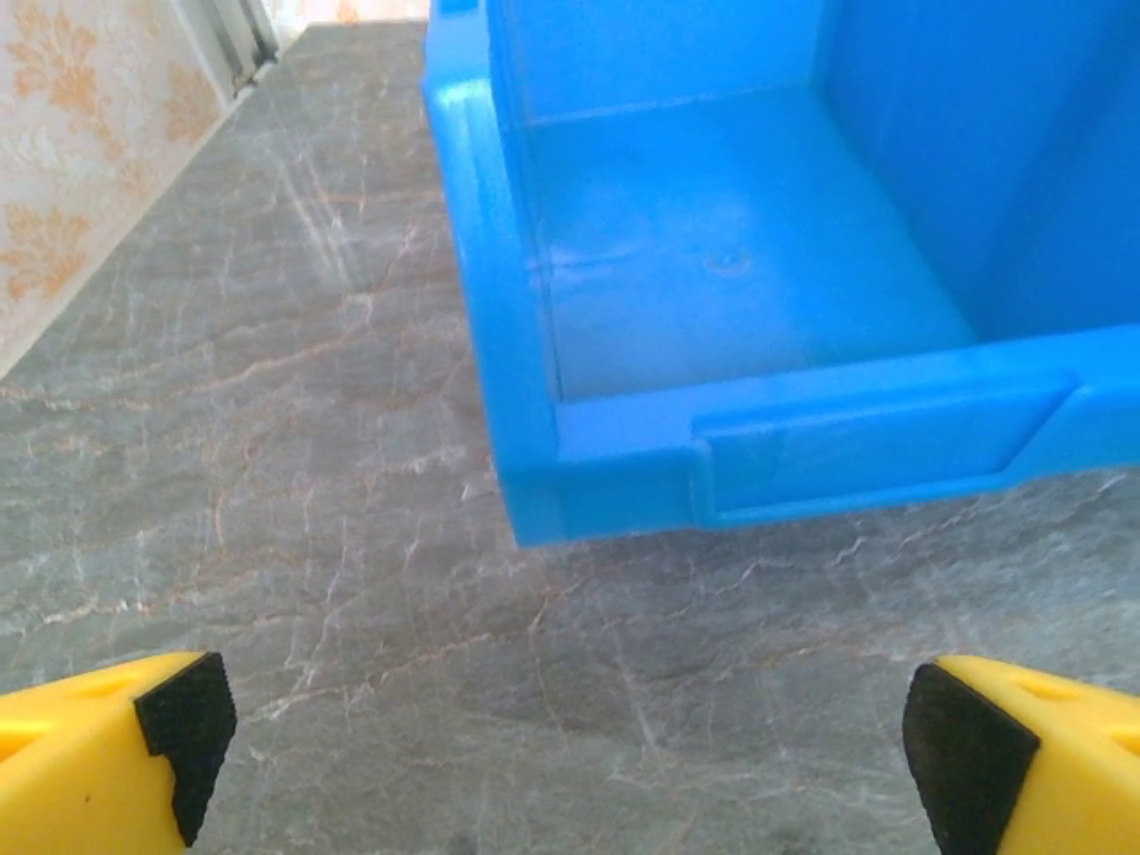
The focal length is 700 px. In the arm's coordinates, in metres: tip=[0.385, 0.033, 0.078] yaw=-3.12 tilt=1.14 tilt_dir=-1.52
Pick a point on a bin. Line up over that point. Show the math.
Bin: at (802, 455)
Going straight down, the gripper lands at: (594, 801)
Offset right in the picture: about 0.044 m
Offset up in the picture: about 0.050 m
Picture right, in the arm's axes = (cos(yaw), sin(yaw)) = (cos(-3.12), sin(-3.12)) = (-1.000, -0.022)
Picture up, in the arm's axes = (-sin(yaw), cos(yaw)) = (0.022, -1.000)
Move = offset right * picture right + offset up * picture up = 0.044 * (-1.000, -0.022) + 0.050 * (0.022, -1.000) = (-0.043, -0.051) m
Goal = tip + move = (0.385, 0.033) + (-0.043, -0.051) = (0.342, -0.018) m
Distance to move = sqrt((-0.043)^2 + (-0.051)^2) = 0.067 m
Lined up to begin with (within 0.02 m)? 0.067 >= 0.02, so no
